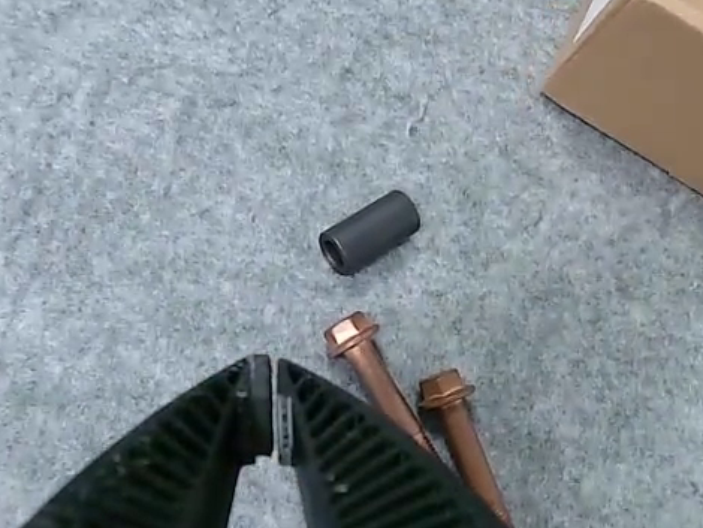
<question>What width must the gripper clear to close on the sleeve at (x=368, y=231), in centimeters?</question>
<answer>Around 1.8 centimeters, I'd say.</answer>
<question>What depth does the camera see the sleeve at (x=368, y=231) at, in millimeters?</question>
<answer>Somewhere near 233 millimeters.</answer>
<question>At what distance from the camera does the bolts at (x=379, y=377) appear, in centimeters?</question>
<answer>The depth is 21.6 centimeters.</answer>
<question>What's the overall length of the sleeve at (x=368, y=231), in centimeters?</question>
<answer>Somewhere around 3.7 centimeters.</answer>
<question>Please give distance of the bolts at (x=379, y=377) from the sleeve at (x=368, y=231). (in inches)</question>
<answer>Approximately 2.0 inches.</answer>
